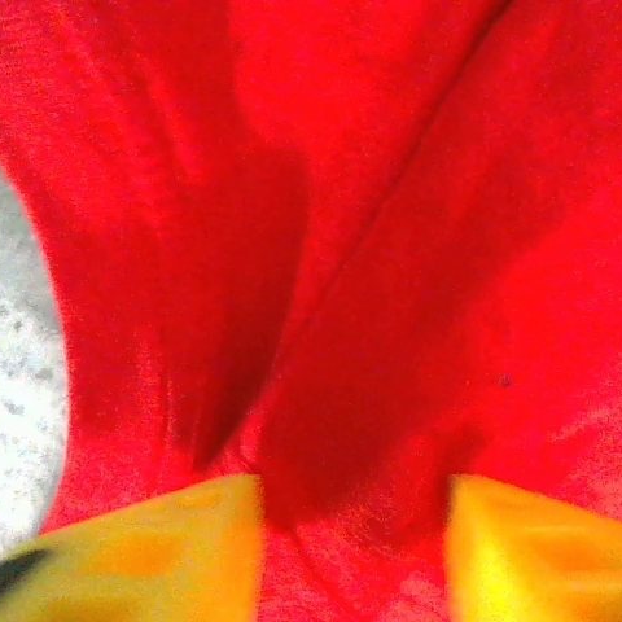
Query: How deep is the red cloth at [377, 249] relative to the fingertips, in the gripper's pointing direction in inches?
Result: 0.6 in
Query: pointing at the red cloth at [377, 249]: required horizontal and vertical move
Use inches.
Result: 0.2 in right, 1.7 in up
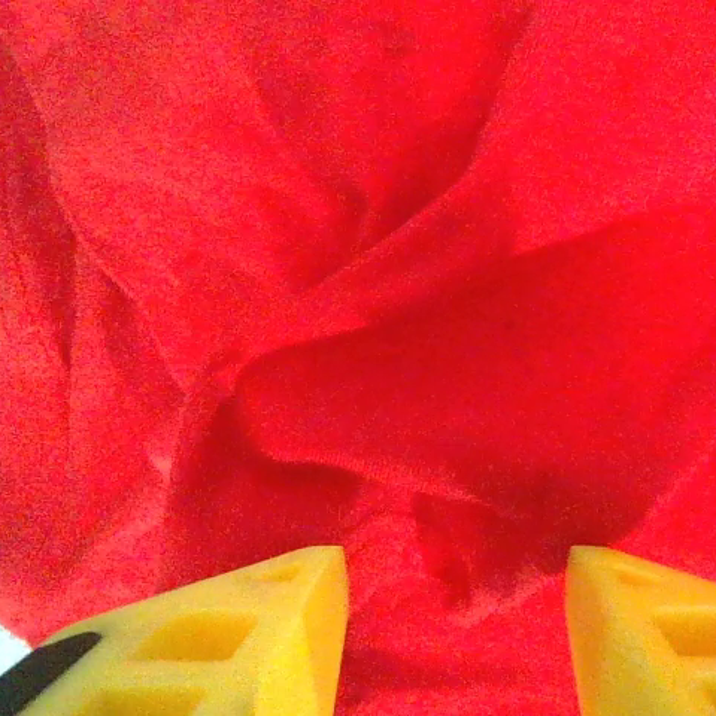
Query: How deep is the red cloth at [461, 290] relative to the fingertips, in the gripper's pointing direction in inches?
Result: 1.1 in
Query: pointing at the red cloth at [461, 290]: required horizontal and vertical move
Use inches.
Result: 0.0 in right, 1.5 in up
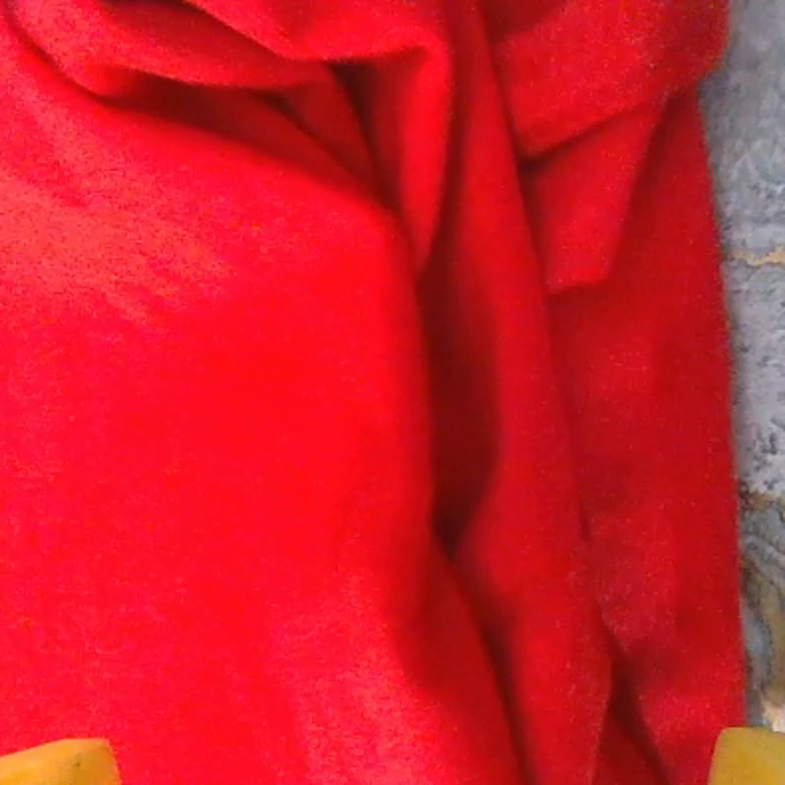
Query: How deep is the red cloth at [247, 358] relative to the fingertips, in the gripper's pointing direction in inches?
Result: 1.6 in
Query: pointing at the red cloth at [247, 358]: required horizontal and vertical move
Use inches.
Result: 1.0 in left, 1.5 in up
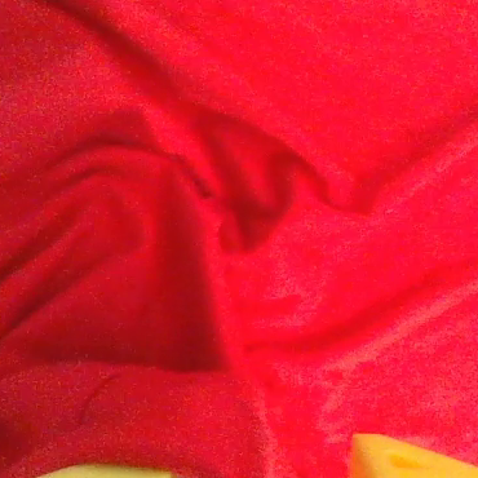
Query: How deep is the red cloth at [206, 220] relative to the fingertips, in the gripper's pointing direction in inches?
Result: 3.1 in
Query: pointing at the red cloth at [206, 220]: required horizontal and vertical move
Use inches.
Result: 0.8 in left, 0.7 in up
